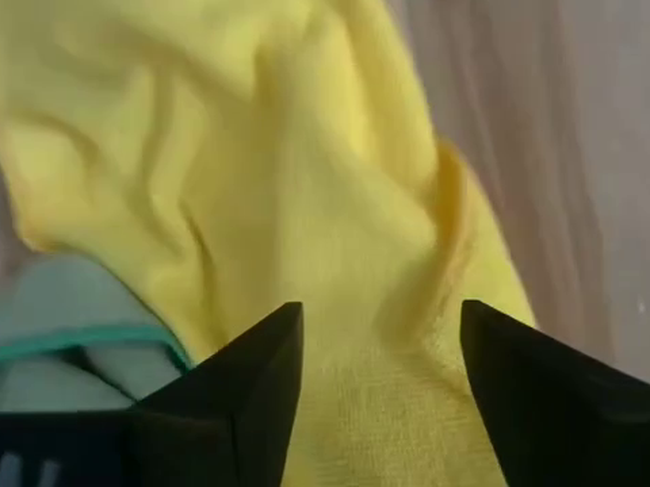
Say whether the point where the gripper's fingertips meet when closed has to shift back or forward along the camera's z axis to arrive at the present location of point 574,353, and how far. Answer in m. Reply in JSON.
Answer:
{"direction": "back", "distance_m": 0.035}

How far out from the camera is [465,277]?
0.463 ft

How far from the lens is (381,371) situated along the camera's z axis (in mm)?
145

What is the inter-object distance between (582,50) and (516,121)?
0.114ft

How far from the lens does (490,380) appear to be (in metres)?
0.086

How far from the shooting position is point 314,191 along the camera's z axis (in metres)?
0.153

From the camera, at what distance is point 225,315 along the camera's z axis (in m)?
0.162

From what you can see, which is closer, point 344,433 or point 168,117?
point 344,433

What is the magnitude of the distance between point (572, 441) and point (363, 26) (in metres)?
0.147

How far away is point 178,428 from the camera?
0.044 meters

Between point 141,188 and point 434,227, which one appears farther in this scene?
point 141,188

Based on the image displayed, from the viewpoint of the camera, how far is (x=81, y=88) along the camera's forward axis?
178mm

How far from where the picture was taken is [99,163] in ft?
0.569

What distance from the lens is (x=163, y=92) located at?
0.571 ft

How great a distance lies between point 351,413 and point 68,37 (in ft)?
0.600

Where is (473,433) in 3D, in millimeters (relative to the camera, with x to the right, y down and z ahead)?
(47, 61, 137)

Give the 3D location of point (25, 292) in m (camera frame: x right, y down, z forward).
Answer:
(-0.109, 0.018, 0.163)

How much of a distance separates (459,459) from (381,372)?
0.036 meters

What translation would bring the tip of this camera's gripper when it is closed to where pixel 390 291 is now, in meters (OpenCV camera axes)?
(0.007, -0.003, 0.040)

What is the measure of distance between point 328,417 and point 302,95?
11.1cm

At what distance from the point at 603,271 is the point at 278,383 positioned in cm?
13.0

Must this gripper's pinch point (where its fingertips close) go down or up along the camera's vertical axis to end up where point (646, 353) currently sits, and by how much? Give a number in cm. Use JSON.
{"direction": "down", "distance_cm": 2.0}

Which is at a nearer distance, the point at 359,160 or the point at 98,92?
the point at 359,160

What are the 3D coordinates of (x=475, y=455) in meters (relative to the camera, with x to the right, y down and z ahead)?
(0.048, 0.068, 0.136)

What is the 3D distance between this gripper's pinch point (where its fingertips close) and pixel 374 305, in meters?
0.040
